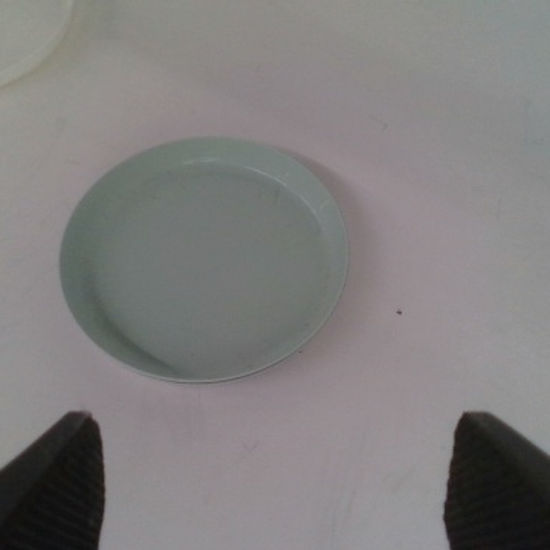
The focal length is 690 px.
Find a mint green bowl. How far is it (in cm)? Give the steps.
Location: (203, 254)
Endpoints: (61, 259), (347, 259)
Apparent size = 347 - 61 = 286 px
True size: about 18.2 cm
Distance = focal length * true size / apparent size = 690 * 18.2 / 286 = 43.9 cm
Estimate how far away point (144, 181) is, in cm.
48.6
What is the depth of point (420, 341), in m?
0.416
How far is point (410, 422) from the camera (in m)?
0.392
